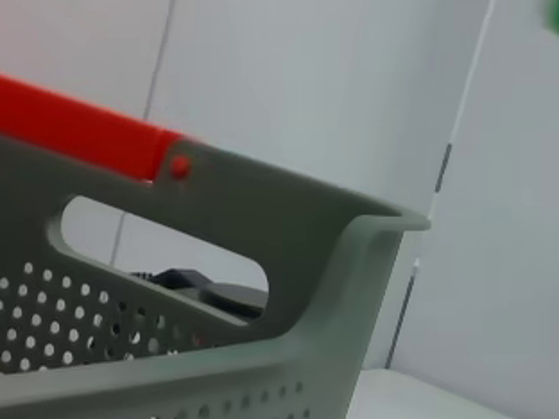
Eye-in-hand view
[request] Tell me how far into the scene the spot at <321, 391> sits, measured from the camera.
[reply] 0.337 metres
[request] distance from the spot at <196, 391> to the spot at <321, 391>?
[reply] 0.075 metres
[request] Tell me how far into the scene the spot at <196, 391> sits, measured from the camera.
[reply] 0.271 metres
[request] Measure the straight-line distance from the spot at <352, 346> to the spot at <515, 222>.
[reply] 0.602 metres
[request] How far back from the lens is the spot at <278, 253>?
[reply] 0.411 metres
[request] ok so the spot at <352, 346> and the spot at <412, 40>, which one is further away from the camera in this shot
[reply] The spot at <412, 40>
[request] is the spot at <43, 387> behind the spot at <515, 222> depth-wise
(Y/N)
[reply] N
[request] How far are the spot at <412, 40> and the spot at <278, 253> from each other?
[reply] 0.473 metres
